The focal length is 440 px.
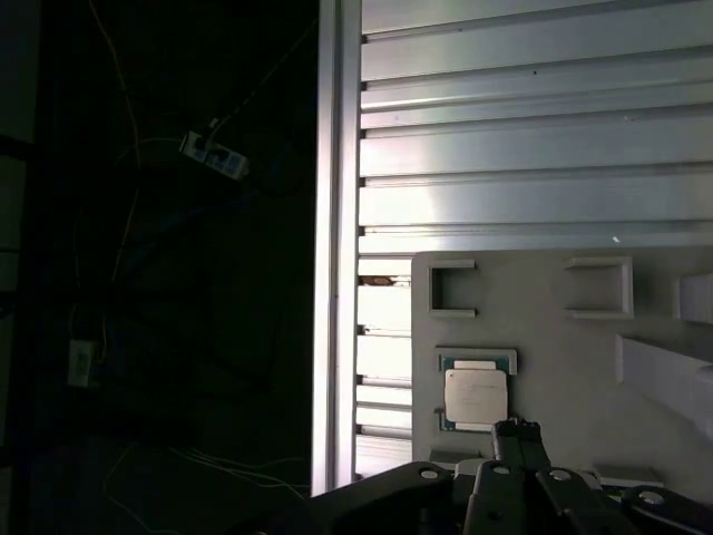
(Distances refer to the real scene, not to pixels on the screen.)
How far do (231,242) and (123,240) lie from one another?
0.365 meters

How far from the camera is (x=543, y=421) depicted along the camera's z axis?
0.309 metres

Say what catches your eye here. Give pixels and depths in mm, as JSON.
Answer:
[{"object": "grey fixture plate", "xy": [535, 323], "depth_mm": 312}, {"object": "cpu", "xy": [476, 395], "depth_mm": 309}]

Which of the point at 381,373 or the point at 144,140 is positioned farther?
the point at 144,140

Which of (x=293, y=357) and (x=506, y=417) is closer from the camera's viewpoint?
(x=506, y=417)

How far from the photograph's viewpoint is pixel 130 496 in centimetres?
130.7

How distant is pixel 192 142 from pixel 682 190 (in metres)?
1.238

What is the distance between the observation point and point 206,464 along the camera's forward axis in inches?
49.00

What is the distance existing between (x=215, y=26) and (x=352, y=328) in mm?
1252

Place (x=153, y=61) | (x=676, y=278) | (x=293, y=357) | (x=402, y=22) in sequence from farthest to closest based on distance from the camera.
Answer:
(x=153, y=61) → (x=293, y=357) → (x=402, y=22) → (x=676, y=278)

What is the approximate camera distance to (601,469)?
292 millimetres

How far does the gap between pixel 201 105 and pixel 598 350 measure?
4.149 ft

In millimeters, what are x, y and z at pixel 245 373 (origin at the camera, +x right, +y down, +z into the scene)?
(-300, 270, 1216)

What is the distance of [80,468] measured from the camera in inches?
53.36

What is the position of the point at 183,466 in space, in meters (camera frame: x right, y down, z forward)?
(-0.494, 0.549, 1.264)

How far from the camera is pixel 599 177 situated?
311mm

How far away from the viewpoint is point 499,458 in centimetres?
12.5

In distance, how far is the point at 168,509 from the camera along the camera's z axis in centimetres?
127.4
